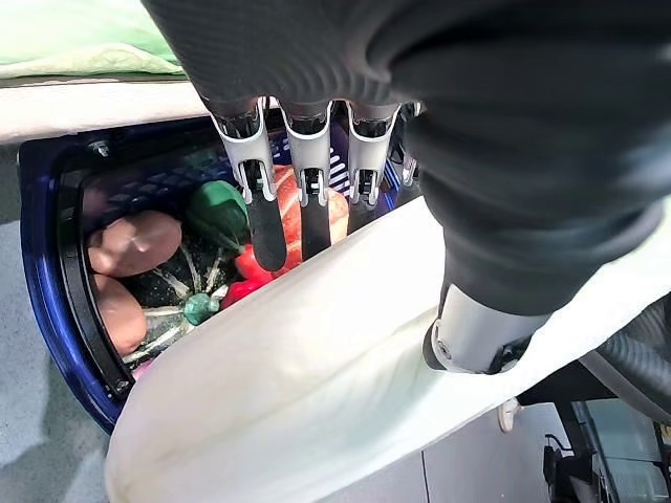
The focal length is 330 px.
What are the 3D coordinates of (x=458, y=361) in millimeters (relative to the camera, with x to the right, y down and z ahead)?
(31, 24, 88)

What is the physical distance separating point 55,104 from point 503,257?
200 millimetres

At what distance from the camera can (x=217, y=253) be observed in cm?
45.3

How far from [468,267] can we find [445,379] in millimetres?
54

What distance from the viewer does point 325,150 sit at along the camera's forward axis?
0.483 ft

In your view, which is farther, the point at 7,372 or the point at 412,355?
the point at 7,372

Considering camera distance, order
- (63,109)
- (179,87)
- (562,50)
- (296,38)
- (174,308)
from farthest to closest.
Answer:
(174,308) > (179,87) > (63,109) > (296,38) > (562,50)

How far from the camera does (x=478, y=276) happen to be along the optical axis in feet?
0.22

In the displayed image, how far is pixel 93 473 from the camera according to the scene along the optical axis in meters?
0.51

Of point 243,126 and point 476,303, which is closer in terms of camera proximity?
point 476,303

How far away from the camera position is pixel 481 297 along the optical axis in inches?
2.78

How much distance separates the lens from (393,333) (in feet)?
0.35

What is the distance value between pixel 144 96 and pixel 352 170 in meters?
0.13

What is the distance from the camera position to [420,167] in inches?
2.57

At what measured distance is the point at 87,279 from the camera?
224mm

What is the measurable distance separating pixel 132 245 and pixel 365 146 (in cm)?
31.0

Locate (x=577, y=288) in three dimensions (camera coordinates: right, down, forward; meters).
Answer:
(0.047, 0.003, 0.065)

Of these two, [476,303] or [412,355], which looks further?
[412,355]

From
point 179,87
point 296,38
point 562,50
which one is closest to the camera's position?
point 562,50

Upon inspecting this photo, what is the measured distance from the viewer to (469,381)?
109 mm

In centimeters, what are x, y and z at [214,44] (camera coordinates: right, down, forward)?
(-2.6, -4.7, 6.7)

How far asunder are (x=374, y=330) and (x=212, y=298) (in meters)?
0.39

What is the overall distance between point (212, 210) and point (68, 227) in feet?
0.69
